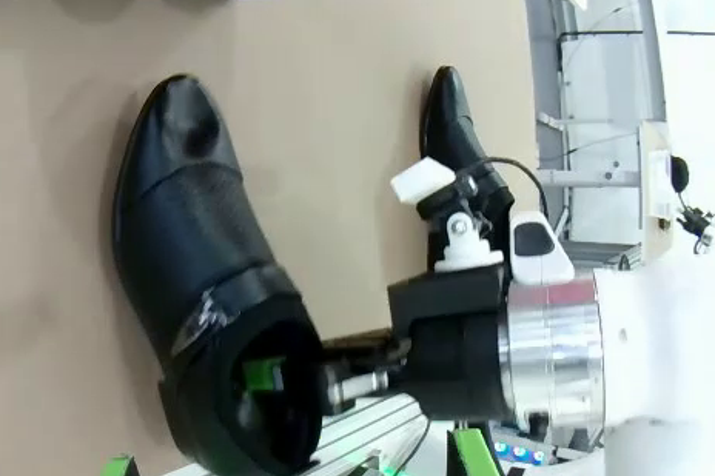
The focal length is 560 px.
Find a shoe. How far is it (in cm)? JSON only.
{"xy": [221, 310], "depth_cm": 31.7}
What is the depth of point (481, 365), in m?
0.29
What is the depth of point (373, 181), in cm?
56.4
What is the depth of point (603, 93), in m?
3.48
